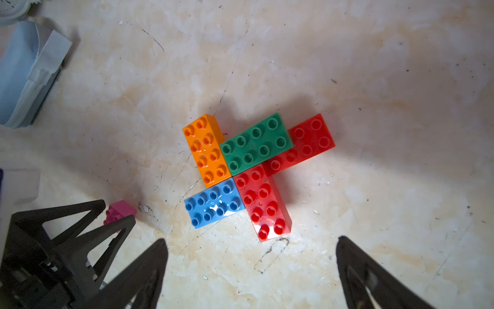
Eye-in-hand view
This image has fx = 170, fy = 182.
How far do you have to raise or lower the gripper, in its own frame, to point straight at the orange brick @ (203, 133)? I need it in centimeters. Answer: Up 2.6cm
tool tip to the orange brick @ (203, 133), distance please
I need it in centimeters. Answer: 11.3cm
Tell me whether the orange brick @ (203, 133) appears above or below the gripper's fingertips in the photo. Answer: Above
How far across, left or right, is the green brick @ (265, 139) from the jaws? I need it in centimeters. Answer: Right 1.4cm
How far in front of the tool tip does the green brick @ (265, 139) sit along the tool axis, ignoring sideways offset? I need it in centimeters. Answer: 8.0cm
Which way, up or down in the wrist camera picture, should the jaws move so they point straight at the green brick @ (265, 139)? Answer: Up
